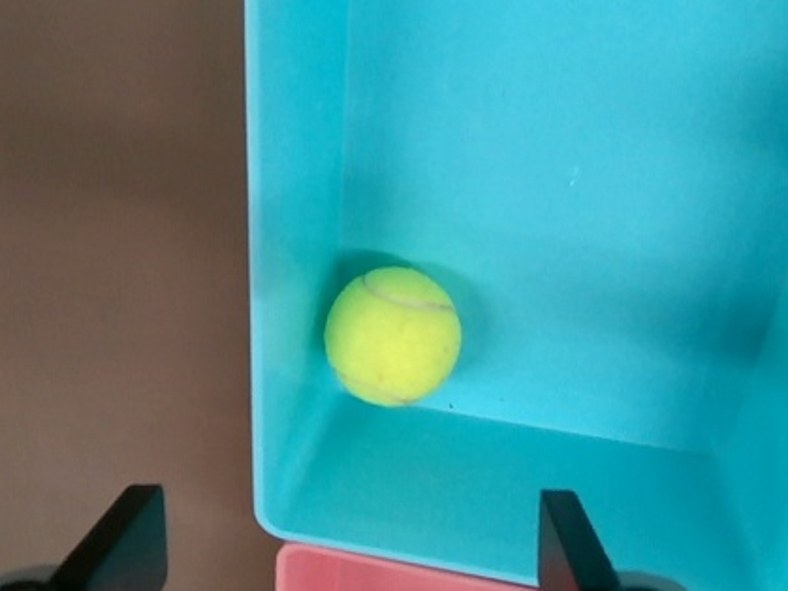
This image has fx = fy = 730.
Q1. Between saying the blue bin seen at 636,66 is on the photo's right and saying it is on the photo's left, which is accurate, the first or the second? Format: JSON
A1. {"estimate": "the first"}

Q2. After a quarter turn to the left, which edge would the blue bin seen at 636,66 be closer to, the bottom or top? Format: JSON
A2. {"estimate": "top"}

